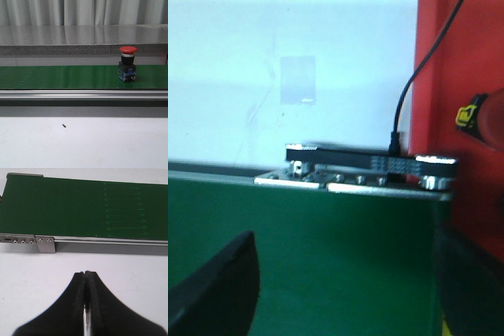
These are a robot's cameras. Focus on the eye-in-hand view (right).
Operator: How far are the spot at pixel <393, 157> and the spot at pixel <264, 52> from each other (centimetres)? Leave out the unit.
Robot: 15.1
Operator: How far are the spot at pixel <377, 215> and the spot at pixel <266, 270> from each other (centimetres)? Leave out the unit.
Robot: 8.2
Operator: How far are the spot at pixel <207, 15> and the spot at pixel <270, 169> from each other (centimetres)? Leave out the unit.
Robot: 14.1
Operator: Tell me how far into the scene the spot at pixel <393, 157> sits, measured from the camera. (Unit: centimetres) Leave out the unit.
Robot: 21.8
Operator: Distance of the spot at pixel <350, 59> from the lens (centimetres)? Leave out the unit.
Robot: 28.0
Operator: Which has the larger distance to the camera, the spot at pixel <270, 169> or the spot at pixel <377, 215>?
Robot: spot at pixel <270, 169>
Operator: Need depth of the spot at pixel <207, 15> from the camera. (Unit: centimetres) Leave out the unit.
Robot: 29.4
